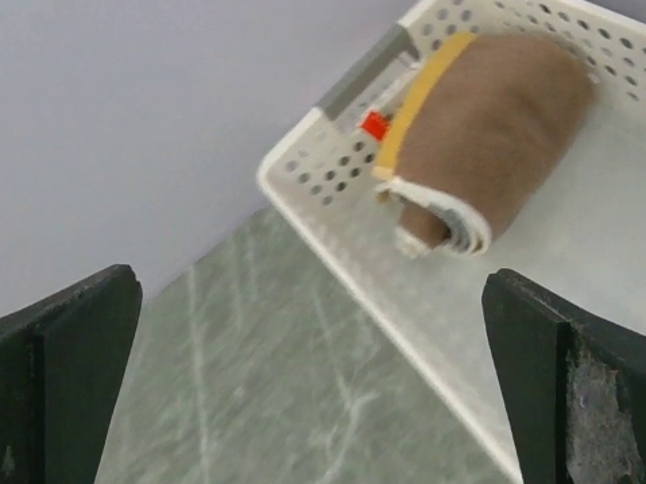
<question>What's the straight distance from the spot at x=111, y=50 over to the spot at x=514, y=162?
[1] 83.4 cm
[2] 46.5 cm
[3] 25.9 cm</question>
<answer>3</answer>
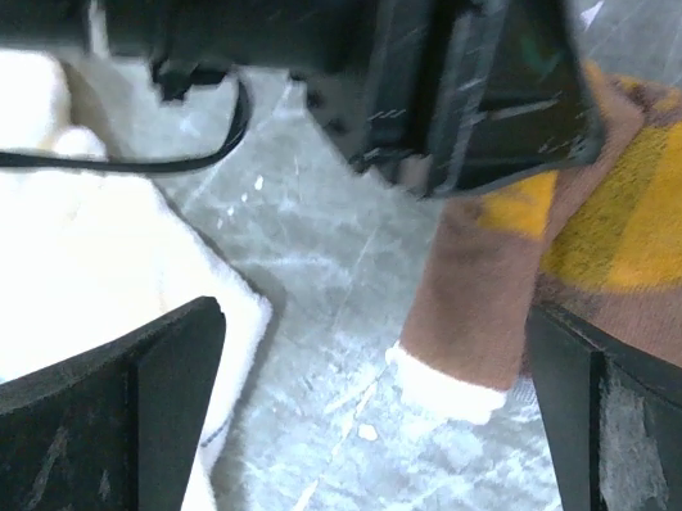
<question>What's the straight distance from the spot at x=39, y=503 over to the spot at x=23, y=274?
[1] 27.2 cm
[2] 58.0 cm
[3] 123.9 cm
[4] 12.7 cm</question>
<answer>1</answer>
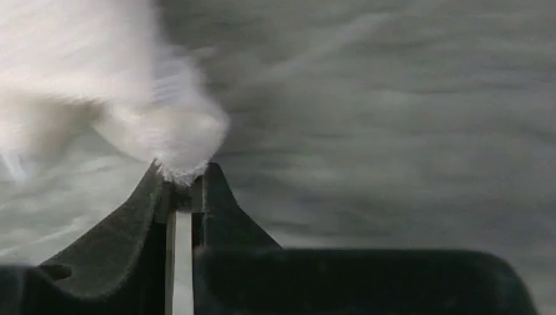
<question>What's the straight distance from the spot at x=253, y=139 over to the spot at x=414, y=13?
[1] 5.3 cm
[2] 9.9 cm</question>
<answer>1</answer>
